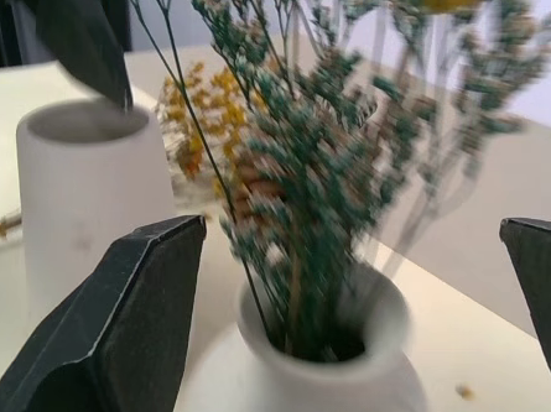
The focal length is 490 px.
1. Report the depth value at pixel (x=83, y=229). In meters, please. Digits only.
0.221
2. What distance separates pixel (x=171, y=225) from the camera? In meters, please. Digits only.
0.092
3. depth from camera for pixel (x=69, y=51)
In meters, please. Digits only.
0.182
4. At what distance from the camera does pixel (x=176, y=292) appear? In meters, please. Digits only.
0.087
5. Estimate the real-world distance between pixel (x=123, y=87) and pixel (x=69, y=51). In meters, please. Digits only.
0.031
6. Could you estimate how far pixel (x=67, y=244) is from the camera? In meters, please. Digits only.
0.225
